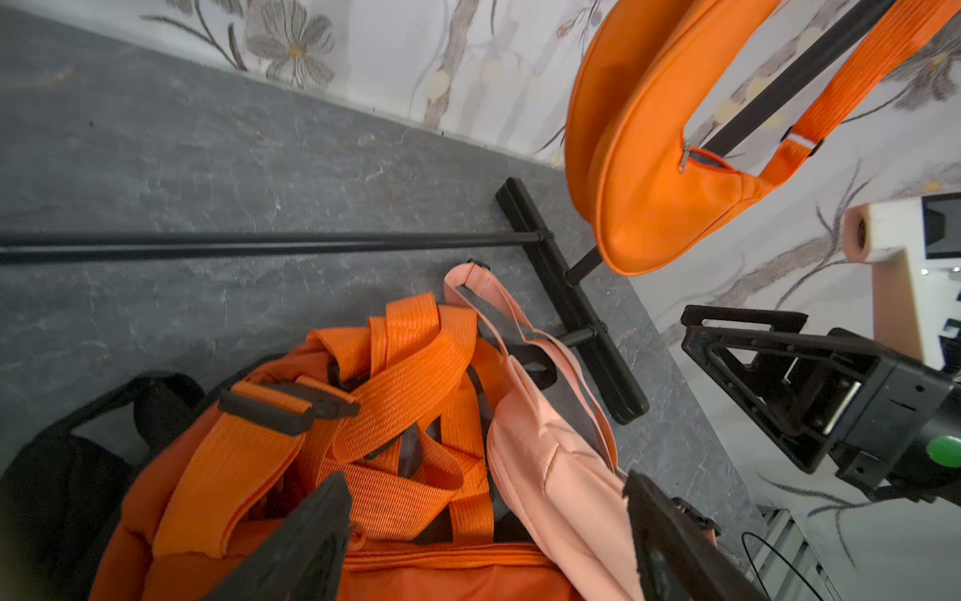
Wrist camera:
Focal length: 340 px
**Scanning the gripper right-to-left across the camera view, does it line up with the orange strap seen at <866, 71> after or before crossing where it is now?**
before

**Pushed sideways the short way to the frame's border, which border does the orange strap seen at <866, 71> hit, right or left?**
right

